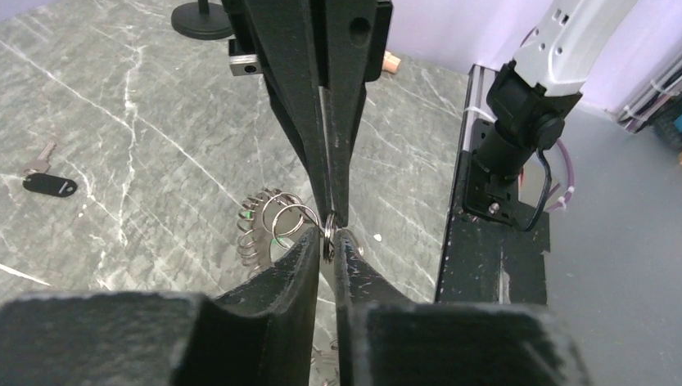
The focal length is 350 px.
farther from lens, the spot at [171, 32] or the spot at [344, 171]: the spot at [171, 32]
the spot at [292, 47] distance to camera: 5 in
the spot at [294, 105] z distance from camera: 5 in
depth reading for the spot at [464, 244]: 16 in
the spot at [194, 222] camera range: 14 in
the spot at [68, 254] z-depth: 13 in
